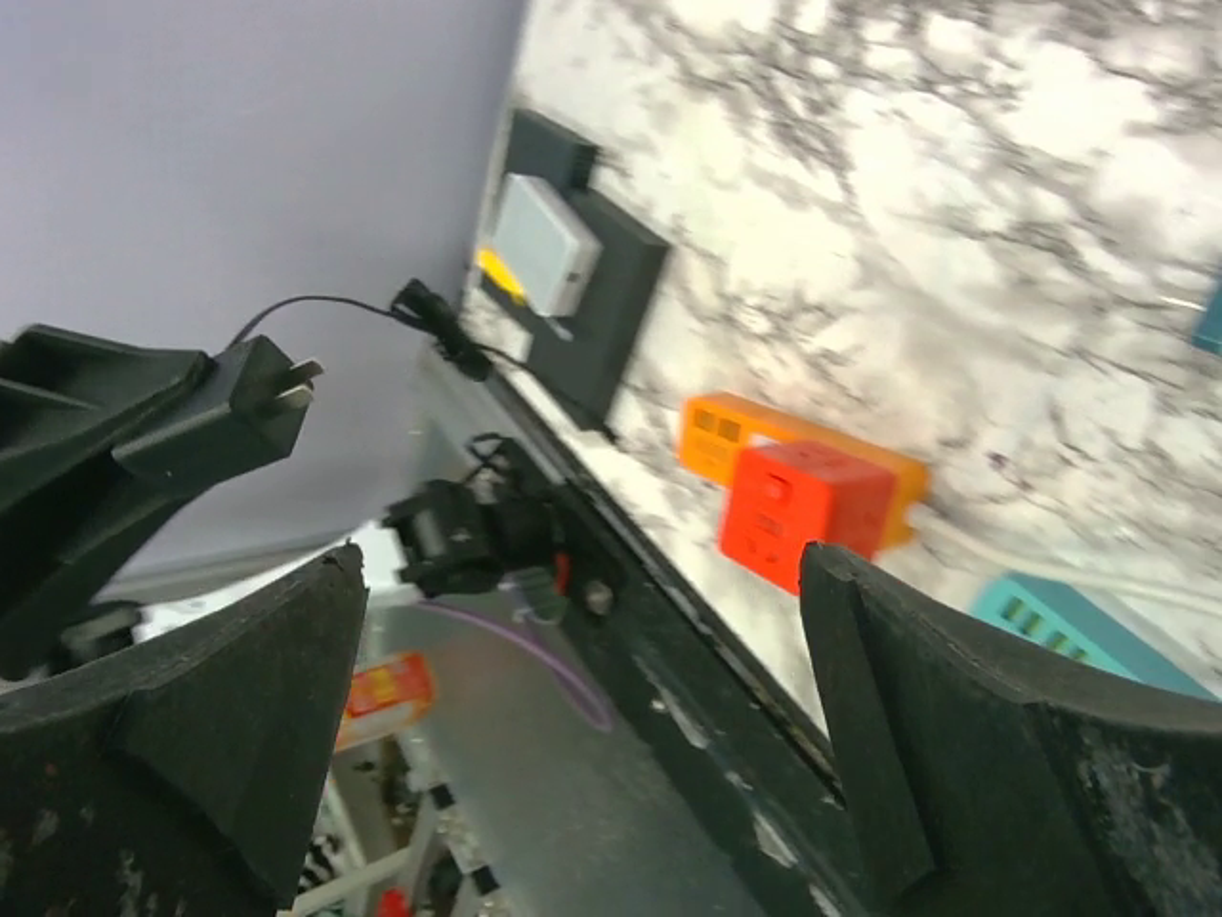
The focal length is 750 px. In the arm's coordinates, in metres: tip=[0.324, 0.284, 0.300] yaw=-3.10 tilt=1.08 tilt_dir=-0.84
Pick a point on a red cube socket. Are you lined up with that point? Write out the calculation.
Red cube socket: pixel (799, 495)
Going straight down, the gripper lands at: (1099, 449)
Offset right in the image ~ -0.098 m
Offset up in the image ~ -0.022 m
Image right, in the arm's axes = (cos(yaw), sin(yaw)) = (cos(-3.10), sin(-3.10)) = (-0.999, -0.042)
Image up, in the arm's axes = (-sin(yaw), cos(yaw)) = (0.042, -0.999)
Move = offset right * image right + offset up * image up = -0.098 * (-0.999, -0.042) + (-0.022) * (0.042, -0.999) = (0.097, 0.026) m
Goal = tip + move = (0.324, 0.284) + (0.097, 0.026) = (0.421, 0.310) m
Length of the move = sqrt(0.097**2 + 0.026**2) = 0.100 m
Lined up (within 0.02 m)? 0.100 >= 0.02, so no
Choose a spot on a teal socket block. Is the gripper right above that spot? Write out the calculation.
Teal socket block: pixel (1045, 612)
Going straight down, the gripper lands at: (1099, 449)
Offset right in the image ~ -0.010 m
Offset up in the image ~ -0.072 m
Image right, in the arm's axes = (cos(yaw), sin(yaw)) = (cos(-3.10), sin(-3.10)) = (-0.999, -0.042)
Image up, in the arm's axes = (-sin(yaw), cos(yaw)) = (0.042, -0.999)
Move = offset right * image right + offset up * image up = -0.010 * (-0.999, -0.042) + (-0.072) * (0.042, -0.999) = (0.007, 0.072) m
Goal = tip + move = (0.324, 0.284) + (0.007, 0.072) = (0.331, 0.356) m
Length of the move = sqrt(0.007**2 + 0.072**2) = 0.072 m
Lined up (within 0.02 m)? 0.072 >= 0.02, so no
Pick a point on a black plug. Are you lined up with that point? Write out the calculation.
Black plug: pixel (235, 425)
Going straight down, the gripper lands at: (1099, 449)
Offset right in the image ~ -0.125 m
Offset up in the image ~ 0.024 m
Image right, in the arm's axes = (cos(yaw), sin(yaw)) = (cos(-3.10), sin(-3.10)) = (-0.999, -0.042)
Image up, in the arm's axes = (-sin(yaw), cos(yaw)) = (0.042, -0.999)
Move = offset right * image right + offset up * image up = -0.125 * (-0.999, -0.042) + 0.024 * (0.042, -0.999) = (0.126, -0.019) m
Goal = tip + move = (0.324, 0.284) + (0.126, -0.019) = (0.450, 0.265) m
Length of the move = sqrt(0.126**2 + (-0.019)**2) = 0.127 m
Lined up (within 0.02 m)? 0.127 >= 0.02, so no
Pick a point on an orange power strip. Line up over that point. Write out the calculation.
Orange power strip: pixel (722, 425)
Going straight down, the gripper lands at: (1099, 449)
Offset right in the image ~ -0.201 m
Offset up in the image ~ 0.004 m
Image right, in the arm's axes = (cos(yaw), sin(yaw)) = (cos(-3.10), sin(-3.10)) = (-0.999, -0.042)
Image up, in the arm's axes = (-sin(yaw), cos(yaw)) = (0.042, -0.999)
Move = offset right * image right + offset up * image up = -0.201 * (-0.999, -0.042) + 0.004 * (0.042, -0.999) = (0.201, 0.004) m
Goal = tip + move = (0.324, 0.284) + (0.201, 0.004) = (0.525, 0.288) m
Length of the move = sqrt(0.201**2 + 0.004**2) = 0.201 m
Lined up already (within 0.02 m)? 0.201 >= 0.02, so no
